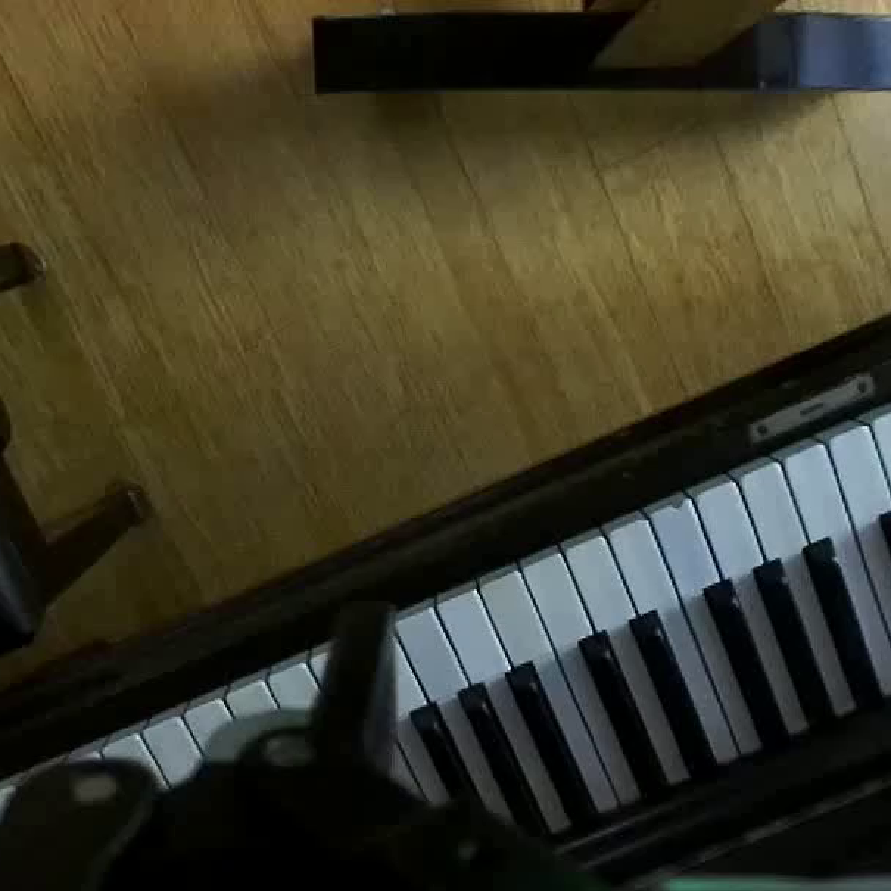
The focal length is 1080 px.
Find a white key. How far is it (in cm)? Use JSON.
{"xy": [806, 466], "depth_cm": 53.4}
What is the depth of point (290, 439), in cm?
126.4
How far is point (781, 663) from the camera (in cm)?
55.6
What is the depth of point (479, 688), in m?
0.555
